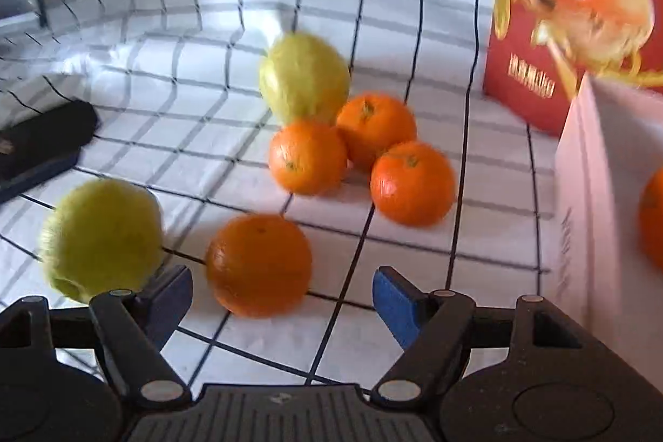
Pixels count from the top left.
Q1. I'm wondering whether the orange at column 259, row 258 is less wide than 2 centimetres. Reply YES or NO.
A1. NO

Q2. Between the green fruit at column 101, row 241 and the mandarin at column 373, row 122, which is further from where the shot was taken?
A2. mandarin

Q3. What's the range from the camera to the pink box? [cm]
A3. 17.1

